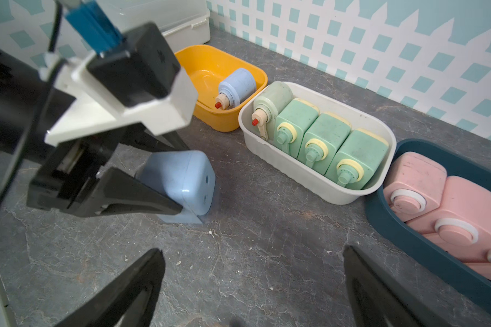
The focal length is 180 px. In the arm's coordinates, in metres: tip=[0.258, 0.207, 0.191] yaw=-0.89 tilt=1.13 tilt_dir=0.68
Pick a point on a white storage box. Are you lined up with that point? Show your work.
White storage box: at (332, 193)
Spot straight below the gripper: (250, 293)
Error right in the image ≈ 0.118 m
Error up in the image ≈ 0.110 m
Image right, in the arm's axes = (cos(yaw), sin(yaw)) = (cos(-0.89), sin(-0.89)) = (0.629, -0.777)
Image up, in the arm's axes = (-sin(yaw), cos(yaw)) = (0.777, 0.629)
Move = error right × image right + error up × image up = 0.118 × (0.629, -0.777) + 0.110 × (0.777, 0.629) = (0.160, -0.022) m
New position = tip + move = (0.258, 0.207) + (0.160, -0.022) = (0.418, 0.185) m
Length of the move = √(0.160² + (-0.022)²) = 0.162 m
Lined up (within 0.02 m)? 0.162 ≥ 0.02, so no
